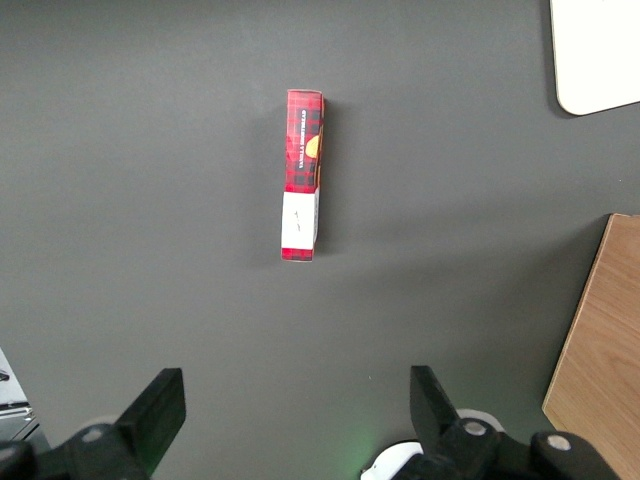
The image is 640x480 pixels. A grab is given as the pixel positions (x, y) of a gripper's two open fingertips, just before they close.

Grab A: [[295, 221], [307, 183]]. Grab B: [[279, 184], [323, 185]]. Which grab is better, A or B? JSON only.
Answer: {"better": "B", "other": "too_narrow"}

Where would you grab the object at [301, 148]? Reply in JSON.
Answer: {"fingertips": [[280, 176], [325, 179]]}

